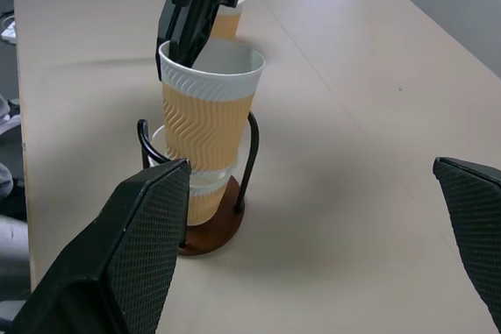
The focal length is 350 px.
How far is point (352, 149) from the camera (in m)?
0.440
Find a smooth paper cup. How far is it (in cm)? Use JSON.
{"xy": [207, 95], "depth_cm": 21.2}
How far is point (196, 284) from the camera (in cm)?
29.5
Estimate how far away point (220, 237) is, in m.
0.319
